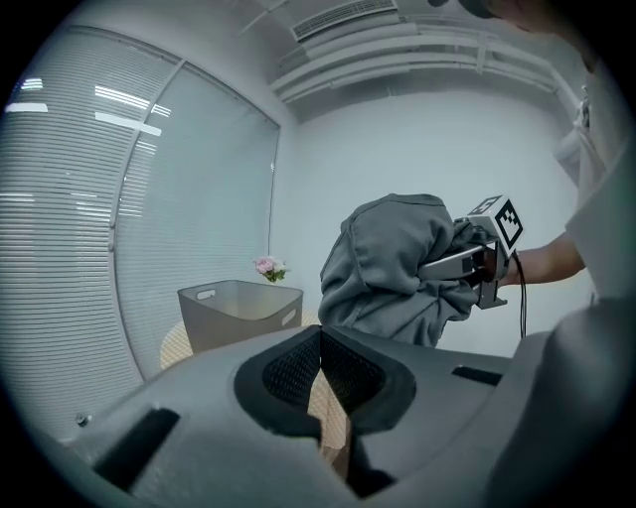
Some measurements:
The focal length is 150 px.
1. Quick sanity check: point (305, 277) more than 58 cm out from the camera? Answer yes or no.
Yes.
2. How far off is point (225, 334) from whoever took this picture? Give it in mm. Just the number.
293
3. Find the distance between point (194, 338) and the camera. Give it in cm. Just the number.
35.1
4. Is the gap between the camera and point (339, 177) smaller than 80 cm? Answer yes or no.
No.
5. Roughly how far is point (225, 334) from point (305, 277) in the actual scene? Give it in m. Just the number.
1.089
